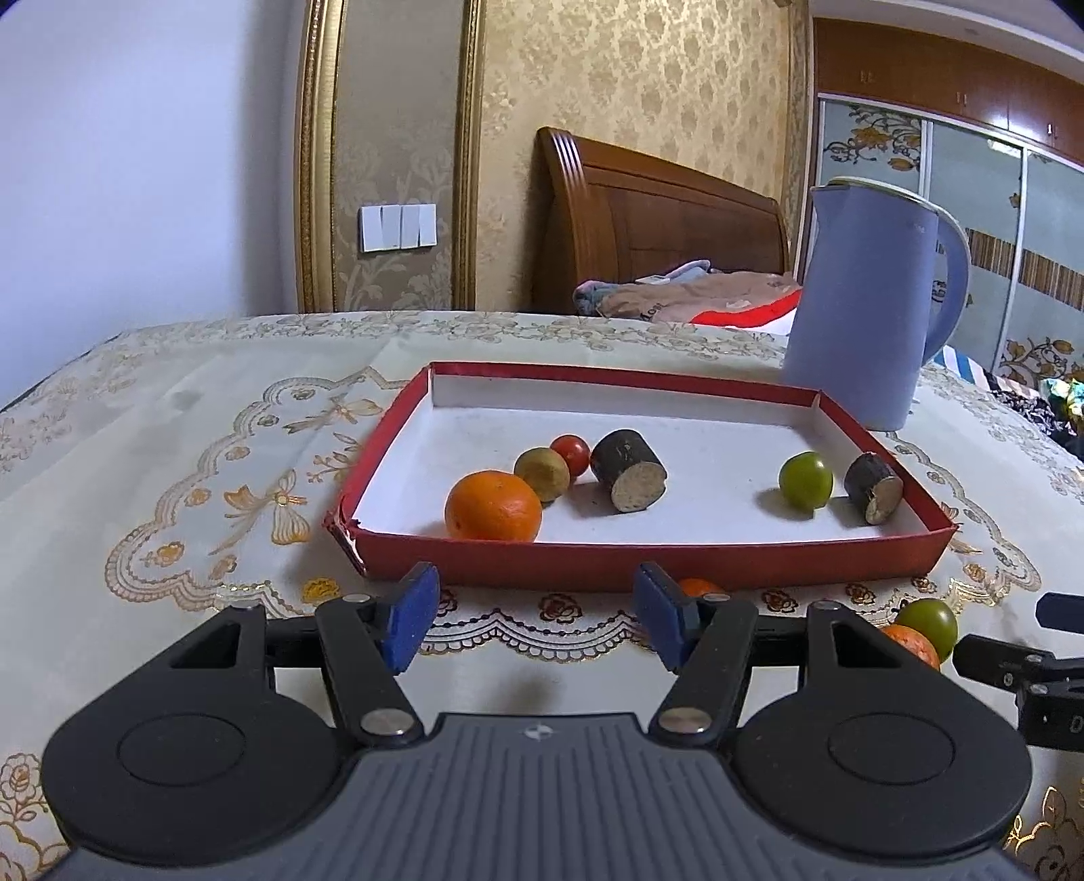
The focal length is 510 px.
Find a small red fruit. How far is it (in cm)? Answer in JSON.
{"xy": [571, 453], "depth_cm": 28.6}
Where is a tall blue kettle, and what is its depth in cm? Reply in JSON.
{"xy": [874, 305], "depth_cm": 37.7}
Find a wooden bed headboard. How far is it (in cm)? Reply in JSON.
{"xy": [651, 217], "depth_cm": 142.7}
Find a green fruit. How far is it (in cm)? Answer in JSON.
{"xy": [805, 480], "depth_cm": 27.0}
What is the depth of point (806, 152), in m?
2.444
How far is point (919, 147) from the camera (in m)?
2.247
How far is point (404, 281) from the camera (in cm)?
98.2
